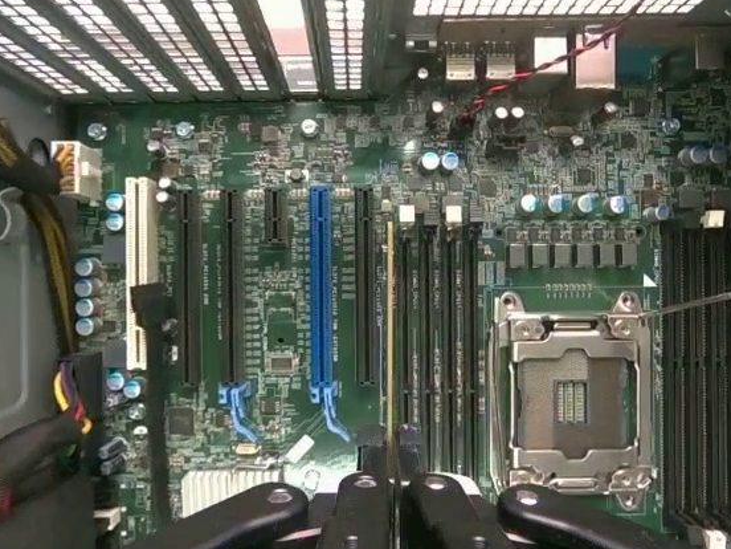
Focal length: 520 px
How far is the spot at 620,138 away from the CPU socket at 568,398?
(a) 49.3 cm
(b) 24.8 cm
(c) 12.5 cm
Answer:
c
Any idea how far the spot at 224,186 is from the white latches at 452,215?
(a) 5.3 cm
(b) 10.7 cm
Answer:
b
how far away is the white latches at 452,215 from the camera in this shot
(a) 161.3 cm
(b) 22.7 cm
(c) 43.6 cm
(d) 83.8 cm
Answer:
b
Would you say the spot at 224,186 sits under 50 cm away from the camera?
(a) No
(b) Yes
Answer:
b
